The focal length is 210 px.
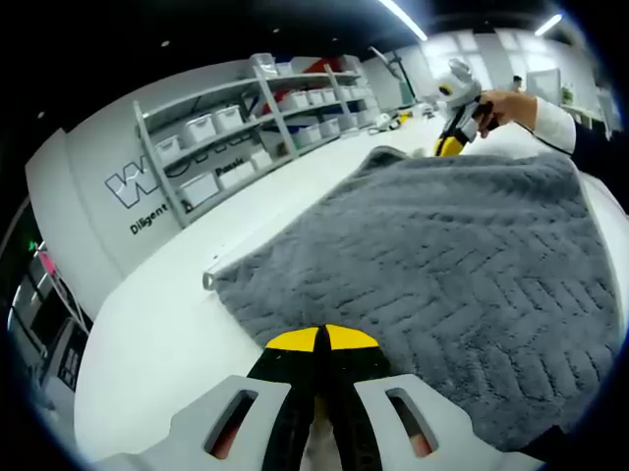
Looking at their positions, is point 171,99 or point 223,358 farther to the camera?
point 171,99

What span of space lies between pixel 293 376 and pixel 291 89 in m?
3.875

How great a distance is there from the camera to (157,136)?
5.697ft

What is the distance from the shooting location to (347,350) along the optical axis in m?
0.083

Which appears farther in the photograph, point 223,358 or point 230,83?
point 230,83

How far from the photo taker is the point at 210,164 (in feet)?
7.607

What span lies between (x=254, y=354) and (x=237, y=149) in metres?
2.943

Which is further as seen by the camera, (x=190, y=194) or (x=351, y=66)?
(x=351, y=66)

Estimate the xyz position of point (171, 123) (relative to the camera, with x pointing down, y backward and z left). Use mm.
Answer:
(-1377, -1804, 1797)

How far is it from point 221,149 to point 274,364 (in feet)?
9.496

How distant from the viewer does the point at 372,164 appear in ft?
1.206

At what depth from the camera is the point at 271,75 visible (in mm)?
2187

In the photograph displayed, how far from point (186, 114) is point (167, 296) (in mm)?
2617

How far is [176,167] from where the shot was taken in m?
1.968

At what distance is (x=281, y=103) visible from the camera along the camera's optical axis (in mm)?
2642

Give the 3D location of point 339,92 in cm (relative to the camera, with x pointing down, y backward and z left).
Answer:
(-254.2, -306.7, -39.2)

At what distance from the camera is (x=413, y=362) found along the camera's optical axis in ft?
0.288
